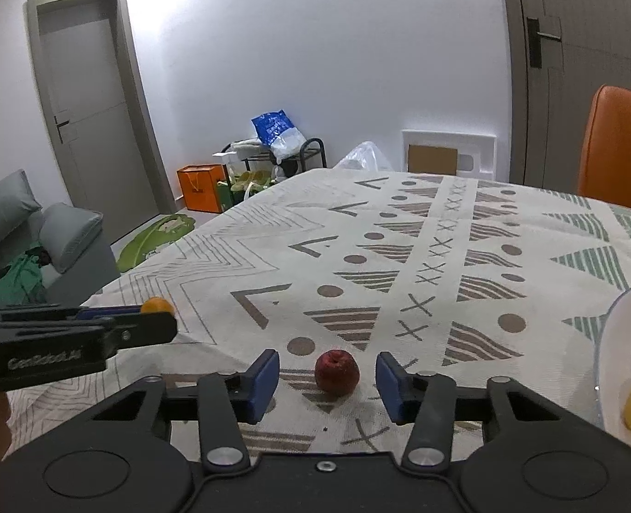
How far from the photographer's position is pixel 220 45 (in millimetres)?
1852

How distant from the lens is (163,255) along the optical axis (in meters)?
0.35

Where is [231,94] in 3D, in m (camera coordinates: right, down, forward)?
(-0.550, -1.061, 2.014)

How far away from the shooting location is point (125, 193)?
240.7 cm

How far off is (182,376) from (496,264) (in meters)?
0.24

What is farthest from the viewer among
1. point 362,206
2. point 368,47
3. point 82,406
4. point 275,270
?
point 368,47

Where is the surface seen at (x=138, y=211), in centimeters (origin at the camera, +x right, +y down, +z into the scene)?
(-145.1, -38.2, 253.8)

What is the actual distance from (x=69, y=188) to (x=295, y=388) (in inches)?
101.65

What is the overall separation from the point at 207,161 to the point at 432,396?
2613 mm

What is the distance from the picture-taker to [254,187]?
1807 mm

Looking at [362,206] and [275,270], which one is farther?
[362,206]

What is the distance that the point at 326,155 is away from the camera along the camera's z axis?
6.195 feet

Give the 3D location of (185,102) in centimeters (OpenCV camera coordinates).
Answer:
(-96.8, -115.7, 225.0)

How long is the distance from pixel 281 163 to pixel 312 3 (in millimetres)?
943

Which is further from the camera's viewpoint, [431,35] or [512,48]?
[431,35]

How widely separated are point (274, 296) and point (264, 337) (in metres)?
0.04

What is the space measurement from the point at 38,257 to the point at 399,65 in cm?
204.6

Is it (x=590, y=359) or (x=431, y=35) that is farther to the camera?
(x=431, y=35)

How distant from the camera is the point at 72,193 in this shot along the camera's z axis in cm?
200.5

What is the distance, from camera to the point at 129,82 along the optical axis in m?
2.10

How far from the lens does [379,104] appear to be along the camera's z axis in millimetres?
1580

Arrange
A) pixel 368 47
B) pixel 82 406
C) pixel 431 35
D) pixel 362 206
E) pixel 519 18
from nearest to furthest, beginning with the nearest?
1. pixel 82 406
2. pixel 362 206
3. pixel 519 18
4. pixel 431 35
5. pixel 368 47

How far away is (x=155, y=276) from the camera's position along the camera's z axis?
1.025 ft
